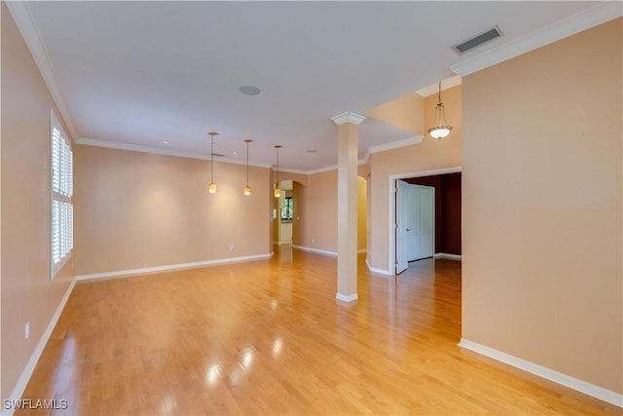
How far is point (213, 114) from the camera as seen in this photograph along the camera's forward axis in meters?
4.09

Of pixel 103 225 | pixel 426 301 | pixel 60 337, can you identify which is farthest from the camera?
pixel 103 225

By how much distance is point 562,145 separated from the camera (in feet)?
7.33

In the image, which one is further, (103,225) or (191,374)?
(103,225)

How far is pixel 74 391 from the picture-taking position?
213cm

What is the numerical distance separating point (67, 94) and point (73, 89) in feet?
0.79

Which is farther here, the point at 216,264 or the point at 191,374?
the point at 216,264

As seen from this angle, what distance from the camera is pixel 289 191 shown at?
1268 cm

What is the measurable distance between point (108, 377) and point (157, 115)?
3.55 meters

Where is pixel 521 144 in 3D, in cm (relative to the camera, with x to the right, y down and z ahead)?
(197, -60, 246)

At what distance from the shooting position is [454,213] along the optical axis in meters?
8.48

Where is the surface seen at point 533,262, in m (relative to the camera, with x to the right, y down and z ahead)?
(2.02, 0.49, 2.37)

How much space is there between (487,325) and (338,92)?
314 centimetres

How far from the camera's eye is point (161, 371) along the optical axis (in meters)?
2.39

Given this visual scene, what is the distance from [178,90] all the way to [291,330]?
3.32 m

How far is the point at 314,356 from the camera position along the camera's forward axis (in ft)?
8.73

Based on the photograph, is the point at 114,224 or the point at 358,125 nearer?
the point at 358,125

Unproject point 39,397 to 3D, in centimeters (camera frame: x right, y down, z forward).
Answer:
(-215, 149, 206)

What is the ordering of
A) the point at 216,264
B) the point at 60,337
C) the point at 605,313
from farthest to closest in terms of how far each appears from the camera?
the point at 216,264 → the point at 60,337 → the point at 605,313

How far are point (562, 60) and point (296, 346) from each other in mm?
3674

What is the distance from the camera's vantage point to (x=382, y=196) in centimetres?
618

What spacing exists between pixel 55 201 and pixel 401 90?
4.80 metres

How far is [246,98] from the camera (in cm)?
355
